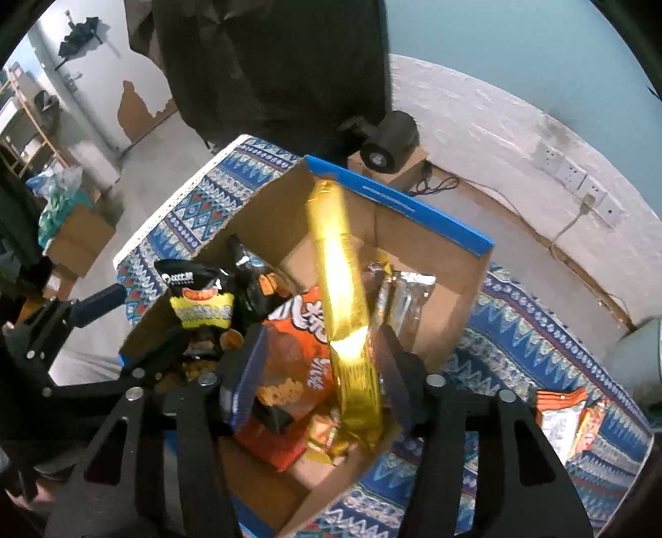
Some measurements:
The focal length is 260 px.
Q: I'd like to know the width of the long gold snack pack seen at (344,290). [inches] Reply in plain English.
A: The width of the long gold snack pack seen at (344,290) is 1.2 inches.
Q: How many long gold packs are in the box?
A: One
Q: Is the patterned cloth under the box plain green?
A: No, the cloth is mostly blue with a white and red pattern.
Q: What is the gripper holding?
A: The gripper's jaws are around a long, shiny gold pack, though a firm grip isn't clear.
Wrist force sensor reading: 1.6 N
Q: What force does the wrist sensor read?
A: The wrist force sensor reads 1.6 N.
